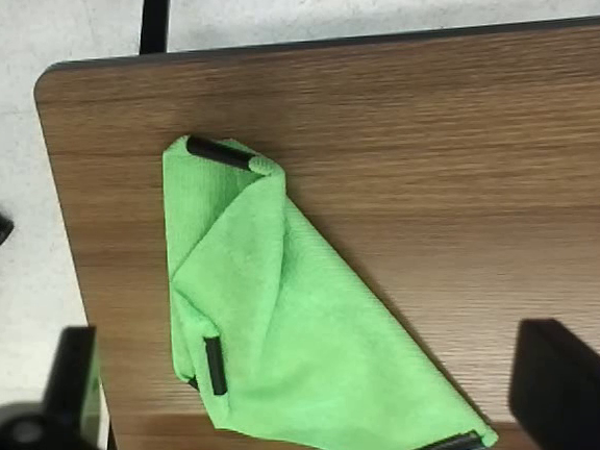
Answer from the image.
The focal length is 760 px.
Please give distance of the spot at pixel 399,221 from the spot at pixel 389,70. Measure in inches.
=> around 4.0 in
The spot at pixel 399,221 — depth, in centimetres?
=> around 51.0 cm
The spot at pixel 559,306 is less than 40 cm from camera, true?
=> no
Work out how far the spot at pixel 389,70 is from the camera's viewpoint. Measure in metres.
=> around 0.460 m
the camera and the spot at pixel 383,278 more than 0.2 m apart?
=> yes
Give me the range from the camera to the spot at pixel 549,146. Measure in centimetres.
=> around 48.3 cm
